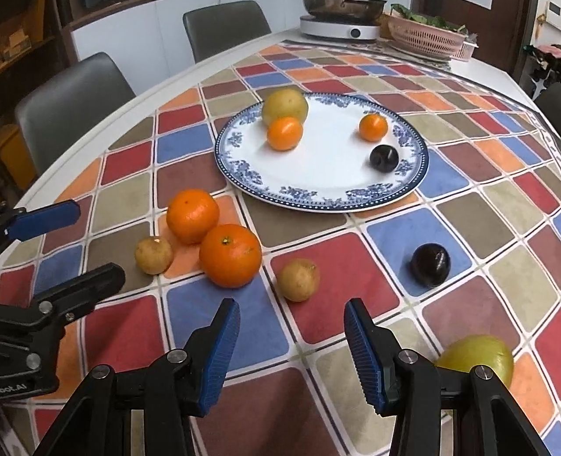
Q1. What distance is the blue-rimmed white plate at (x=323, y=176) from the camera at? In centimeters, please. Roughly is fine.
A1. 24 centimeters.

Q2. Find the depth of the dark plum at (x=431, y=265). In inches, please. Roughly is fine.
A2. 6 inches.

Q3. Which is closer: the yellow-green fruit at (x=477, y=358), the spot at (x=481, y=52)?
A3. The yellow-green fruit at (x=477, y=358).

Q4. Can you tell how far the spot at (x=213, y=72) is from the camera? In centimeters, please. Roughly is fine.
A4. 47 centimeters.

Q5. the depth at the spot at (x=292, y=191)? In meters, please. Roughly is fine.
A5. 0.21 meters.

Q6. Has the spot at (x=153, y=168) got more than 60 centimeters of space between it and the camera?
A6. No.

